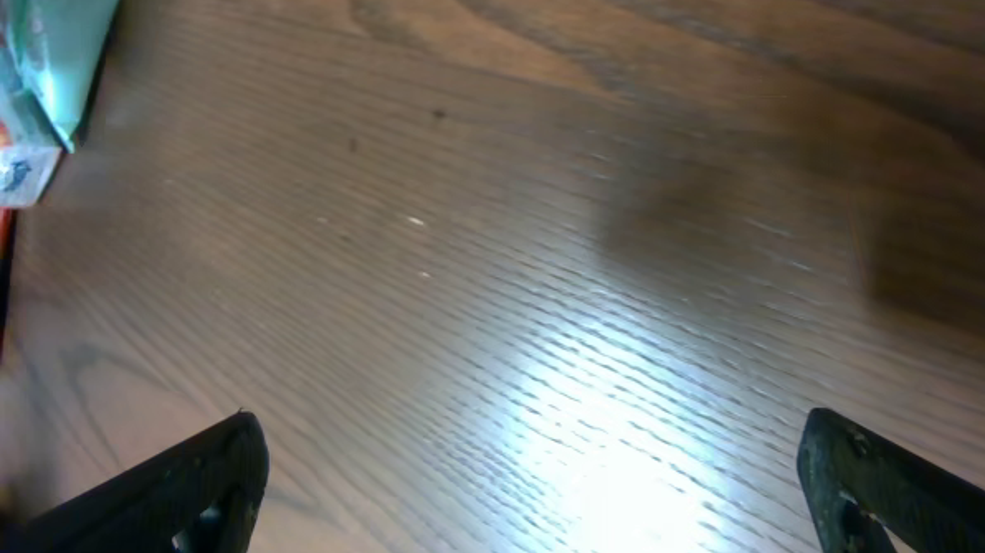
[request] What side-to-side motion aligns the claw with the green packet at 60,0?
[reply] 20.8 centimetres to the left
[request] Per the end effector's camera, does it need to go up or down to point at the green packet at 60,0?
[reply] up
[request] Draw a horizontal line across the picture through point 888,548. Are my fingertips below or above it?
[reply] above
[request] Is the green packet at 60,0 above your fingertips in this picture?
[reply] yes
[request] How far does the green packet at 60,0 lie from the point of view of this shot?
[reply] 23.8 centimetres
